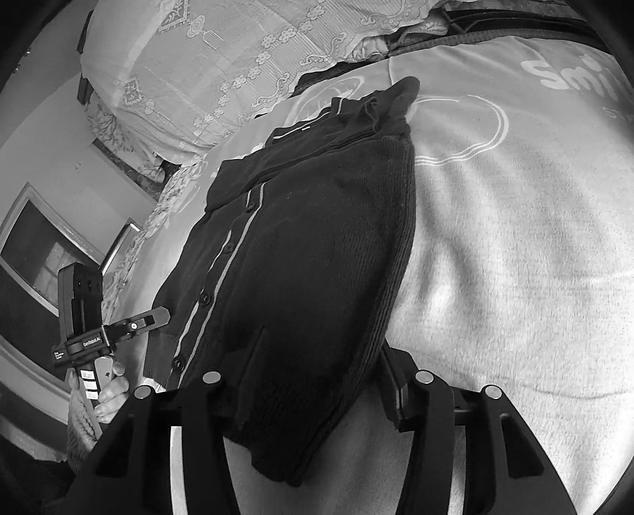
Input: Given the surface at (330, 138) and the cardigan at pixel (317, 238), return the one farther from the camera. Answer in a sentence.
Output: In this photo, of the surface at (330, 138) and the cardigan at pixel (317, 238), the more distant one is the surface at (330, 138).
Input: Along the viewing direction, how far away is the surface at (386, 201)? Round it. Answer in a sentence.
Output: The depth of the surface at (386, 201) is 0.14 m.
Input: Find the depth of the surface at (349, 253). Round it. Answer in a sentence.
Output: The surface at (349, 253) has a depth from the camera of 0.14 m.
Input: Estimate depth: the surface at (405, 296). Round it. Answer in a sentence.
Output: The surface at (405, 296) lies at roughly 0.12 m from the camera.
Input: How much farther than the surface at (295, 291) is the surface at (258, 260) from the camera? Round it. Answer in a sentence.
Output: Subtracting the depth of the surface at (295, 291) from that of the surface at (258, 260) gives 0.04 m.
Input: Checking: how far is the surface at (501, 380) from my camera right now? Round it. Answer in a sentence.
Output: The distance between the camera and the surface at (501, 380) comes out to 0.07 m.
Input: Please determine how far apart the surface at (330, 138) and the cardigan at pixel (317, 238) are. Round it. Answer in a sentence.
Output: Between the surface at (330, 138) and the cardigan at pixel (317, 238), the distance is 0.16 m.
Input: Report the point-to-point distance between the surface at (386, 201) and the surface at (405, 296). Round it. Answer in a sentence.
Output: The Euclidean distance from the surface at (386, 201) to the surface at (405, 296) measures 0.06 m.
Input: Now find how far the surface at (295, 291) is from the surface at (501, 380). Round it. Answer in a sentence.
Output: The segment joining the surface at (501, 380) and the surface at (295, 291) has a length of 0.12 m.
